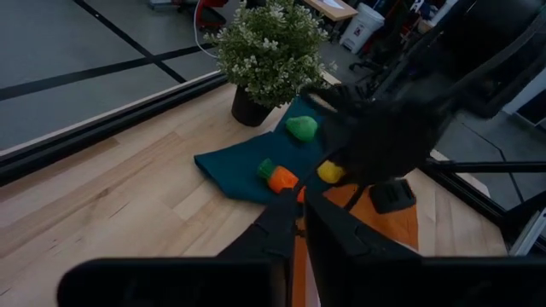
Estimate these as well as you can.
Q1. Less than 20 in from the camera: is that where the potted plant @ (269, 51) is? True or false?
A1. True

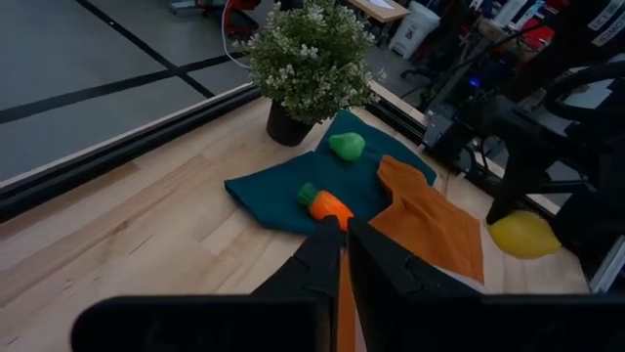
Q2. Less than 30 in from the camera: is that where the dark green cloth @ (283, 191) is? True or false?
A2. True

